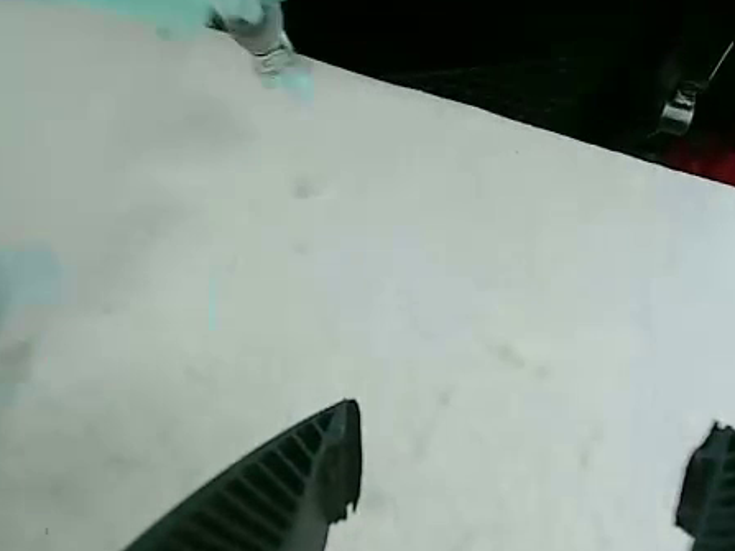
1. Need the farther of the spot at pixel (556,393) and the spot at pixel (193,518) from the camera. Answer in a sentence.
That's the spot at pixel (556,393).
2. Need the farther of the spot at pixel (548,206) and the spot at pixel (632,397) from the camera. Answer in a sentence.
That's the spot at pixel (548,206).
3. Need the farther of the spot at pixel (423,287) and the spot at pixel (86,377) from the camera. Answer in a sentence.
That's the spot at pixel (423,287).
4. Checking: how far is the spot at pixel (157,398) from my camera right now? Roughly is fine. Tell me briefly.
13 inches, roughly.
